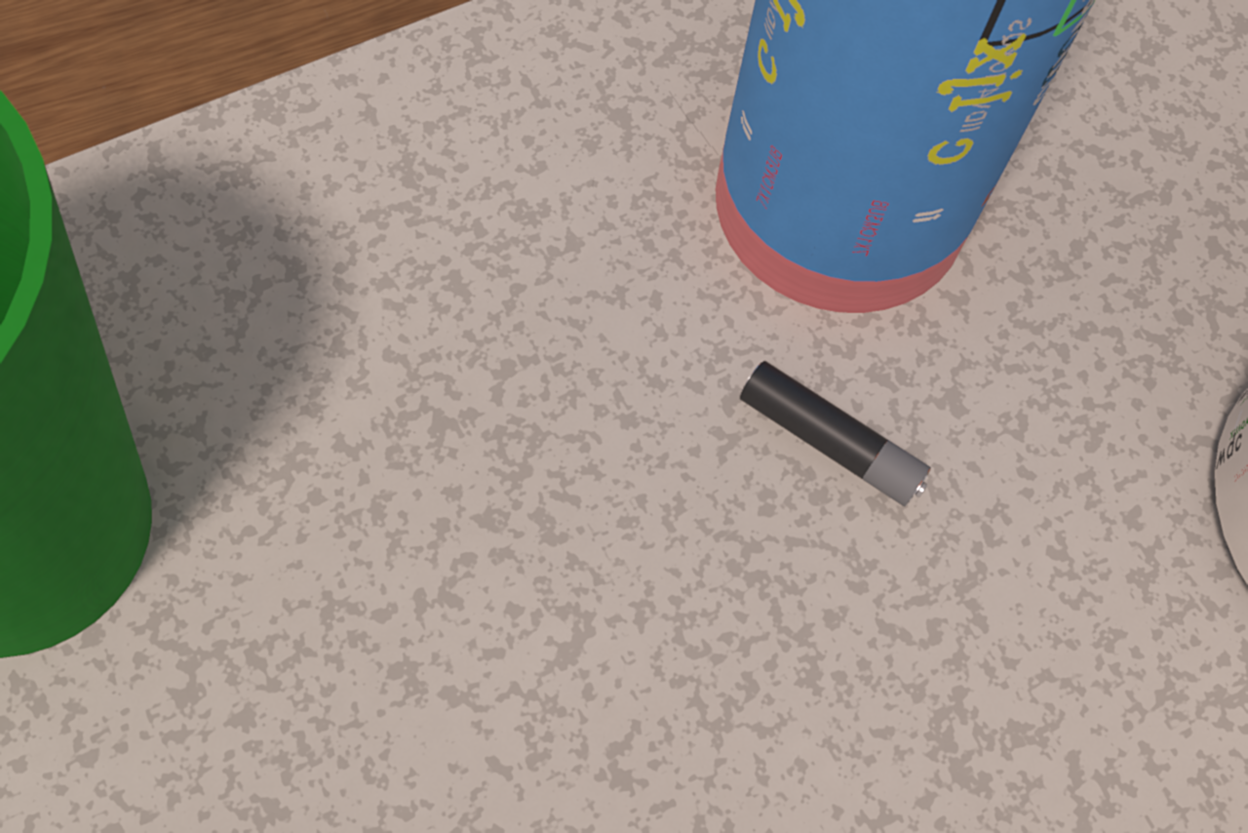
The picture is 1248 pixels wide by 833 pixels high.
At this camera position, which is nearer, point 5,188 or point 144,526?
point 5,188

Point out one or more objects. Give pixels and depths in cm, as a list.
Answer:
- battery (835, 433): 31.2 cm

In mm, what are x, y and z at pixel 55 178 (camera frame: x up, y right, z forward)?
(56, -134, 338)

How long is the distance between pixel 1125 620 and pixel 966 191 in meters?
0.099

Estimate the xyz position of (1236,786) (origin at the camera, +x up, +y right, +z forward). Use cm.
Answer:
(-7.6, 12.6, 29.6)

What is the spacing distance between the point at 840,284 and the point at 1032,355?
5.0 centimetres

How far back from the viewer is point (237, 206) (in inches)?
13.29

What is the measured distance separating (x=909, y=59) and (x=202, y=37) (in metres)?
1.165

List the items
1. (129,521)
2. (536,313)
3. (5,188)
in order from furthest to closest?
(536,313) > (129,521) > (5,188)

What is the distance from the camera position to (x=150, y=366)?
319 millimetres

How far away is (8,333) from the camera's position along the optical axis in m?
0.196

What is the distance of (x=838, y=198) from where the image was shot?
0.296 m

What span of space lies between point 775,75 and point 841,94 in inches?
0.73

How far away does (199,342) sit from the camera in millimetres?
322

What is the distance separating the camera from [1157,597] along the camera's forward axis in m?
0.312

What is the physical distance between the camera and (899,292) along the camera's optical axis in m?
0.331

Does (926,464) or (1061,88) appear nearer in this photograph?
(926,464)

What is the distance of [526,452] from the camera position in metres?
0.317
